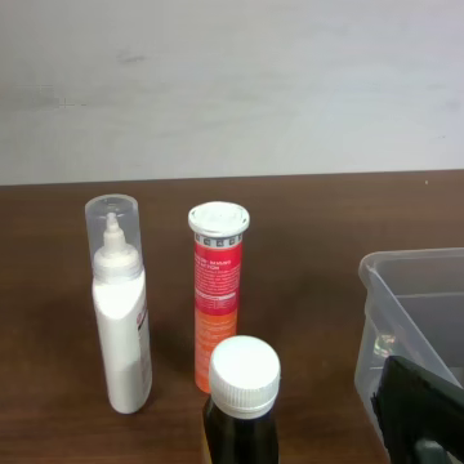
> Going by the photo, to move the dark bottle at (245, 366) to where the white bottle at (119, 284) is, would you go right or left?
left
> Is the width of the white bottle at (119, 284) smaller than 10 millimeters? (yes/no)
no
> In this photo, which way must the dark bottle at (245, 366) travel vertically to reach the white bottle at (119, 284): up or down?
up
